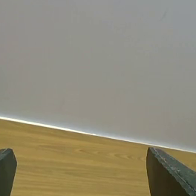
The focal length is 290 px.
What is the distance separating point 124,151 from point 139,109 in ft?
0.37

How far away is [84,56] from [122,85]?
0.12m

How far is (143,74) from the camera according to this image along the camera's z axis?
668 millimetres

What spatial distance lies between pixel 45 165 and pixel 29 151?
47mm

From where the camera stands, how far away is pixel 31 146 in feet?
1.99

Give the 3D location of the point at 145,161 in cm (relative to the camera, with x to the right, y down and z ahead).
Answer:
(11.8, 15.9, 71.9)

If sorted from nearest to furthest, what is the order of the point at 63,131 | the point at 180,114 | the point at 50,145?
the point at 50,145, the point at 63,131, the point at 180,114

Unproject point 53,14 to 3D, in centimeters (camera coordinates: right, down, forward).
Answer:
(-8.2, -15.3, 54.8)

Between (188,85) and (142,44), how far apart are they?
0.17 m

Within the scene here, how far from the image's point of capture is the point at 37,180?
53.8 cm

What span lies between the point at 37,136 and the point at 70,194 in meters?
0.16

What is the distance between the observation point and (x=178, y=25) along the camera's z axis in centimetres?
61.4

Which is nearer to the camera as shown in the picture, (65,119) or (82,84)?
(82,84)

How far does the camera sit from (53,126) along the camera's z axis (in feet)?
2.28

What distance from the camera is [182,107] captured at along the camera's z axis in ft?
2.47

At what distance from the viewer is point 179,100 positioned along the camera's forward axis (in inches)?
28.96

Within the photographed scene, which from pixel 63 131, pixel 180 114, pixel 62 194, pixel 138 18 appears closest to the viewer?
pixel 62 194

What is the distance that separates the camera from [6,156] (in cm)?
13.6

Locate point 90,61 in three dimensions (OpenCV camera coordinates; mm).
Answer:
(-15, -76, 622)

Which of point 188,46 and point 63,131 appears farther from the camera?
point 63,131

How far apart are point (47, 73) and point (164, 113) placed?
320 millimetres

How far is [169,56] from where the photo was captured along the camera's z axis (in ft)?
2.15

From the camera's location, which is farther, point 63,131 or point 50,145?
point 63,131
